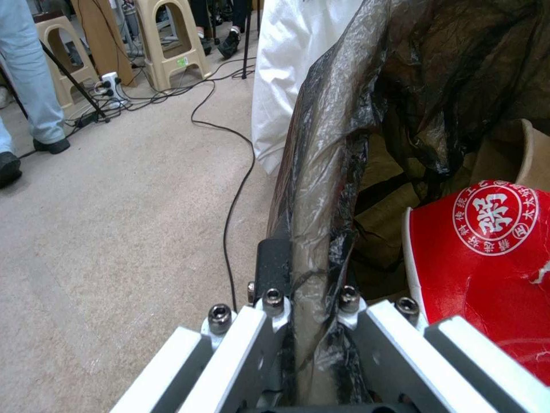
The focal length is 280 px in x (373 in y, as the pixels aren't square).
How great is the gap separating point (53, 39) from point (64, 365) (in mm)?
2143

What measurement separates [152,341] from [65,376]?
0.17 metres

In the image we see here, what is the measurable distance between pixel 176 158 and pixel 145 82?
1062 mm

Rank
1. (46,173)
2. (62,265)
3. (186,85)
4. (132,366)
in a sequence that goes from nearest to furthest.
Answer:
(132,366), (62,265), (46,173), (186,85)

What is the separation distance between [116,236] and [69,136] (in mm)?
938

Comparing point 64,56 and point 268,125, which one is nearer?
point 268,125

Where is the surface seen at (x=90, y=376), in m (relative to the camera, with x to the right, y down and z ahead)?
(-0.347, 0.239, 0.524)

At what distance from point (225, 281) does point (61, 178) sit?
93.0 centimetres

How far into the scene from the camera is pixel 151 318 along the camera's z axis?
0.59 meters

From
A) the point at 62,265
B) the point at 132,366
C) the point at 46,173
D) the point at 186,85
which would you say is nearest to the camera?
the point at 132,366

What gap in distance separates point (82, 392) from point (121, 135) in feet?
3.35

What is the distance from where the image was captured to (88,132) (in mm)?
1423

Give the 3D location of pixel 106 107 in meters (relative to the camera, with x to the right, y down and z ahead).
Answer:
(-0.958, -0.430, 1.595)

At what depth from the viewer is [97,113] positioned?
1536 millimetres

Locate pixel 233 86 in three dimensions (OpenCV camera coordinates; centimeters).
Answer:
(-21.3, -47.7, 147.7)

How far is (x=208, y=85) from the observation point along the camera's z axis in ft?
5.18

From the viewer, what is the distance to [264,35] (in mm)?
540

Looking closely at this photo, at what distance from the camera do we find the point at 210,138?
1.11 m

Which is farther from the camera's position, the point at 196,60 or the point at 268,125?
the point at 196,60

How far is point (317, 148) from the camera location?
124 millimetres

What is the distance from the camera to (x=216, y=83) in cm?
158.0

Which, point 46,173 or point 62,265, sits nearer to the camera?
point 62,265

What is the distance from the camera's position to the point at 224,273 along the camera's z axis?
0.63 m
